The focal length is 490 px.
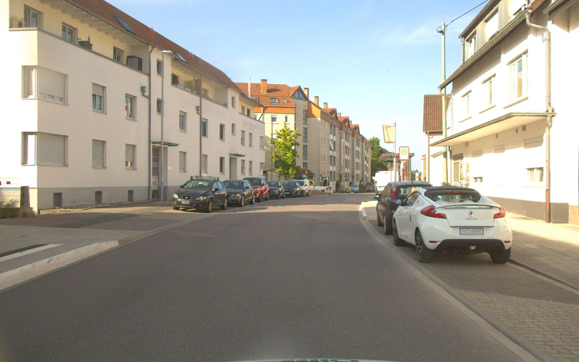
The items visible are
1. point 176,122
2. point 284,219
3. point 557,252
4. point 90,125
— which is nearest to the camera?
point 557,252

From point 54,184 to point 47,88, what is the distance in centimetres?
409

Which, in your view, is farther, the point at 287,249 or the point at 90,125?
the point at 90,125

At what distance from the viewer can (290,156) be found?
7254 cm

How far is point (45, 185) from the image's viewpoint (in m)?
21.6

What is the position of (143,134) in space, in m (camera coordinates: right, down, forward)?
(-9.15, -2.53, 29.63)

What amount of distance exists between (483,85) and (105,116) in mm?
19026

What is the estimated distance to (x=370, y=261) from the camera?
30.2 feet

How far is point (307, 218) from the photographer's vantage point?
1901 centimetres

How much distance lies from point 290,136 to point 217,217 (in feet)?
175

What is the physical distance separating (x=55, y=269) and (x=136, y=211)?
12.8 meters

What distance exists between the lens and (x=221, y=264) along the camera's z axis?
8.65 meters

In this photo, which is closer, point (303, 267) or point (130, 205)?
point (303, 267)

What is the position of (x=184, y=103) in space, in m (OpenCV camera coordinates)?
(-7.93, -5.15, 35.04)

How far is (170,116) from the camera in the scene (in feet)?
108

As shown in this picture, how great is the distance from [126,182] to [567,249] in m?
23.4

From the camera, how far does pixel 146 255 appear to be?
9.60 m

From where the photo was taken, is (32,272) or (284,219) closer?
(32,272)

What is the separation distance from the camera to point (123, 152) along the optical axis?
2745cm

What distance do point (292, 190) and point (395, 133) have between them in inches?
984

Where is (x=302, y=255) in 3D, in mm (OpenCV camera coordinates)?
(175, 1497, 9856)

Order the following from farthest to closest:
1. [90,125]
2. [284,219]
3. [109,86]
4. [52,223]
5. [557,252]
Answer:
[109,86] > [90,125] > [284,219] > [52,223] > [557,252]

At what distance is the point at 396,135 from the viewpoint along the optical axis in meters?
19.9
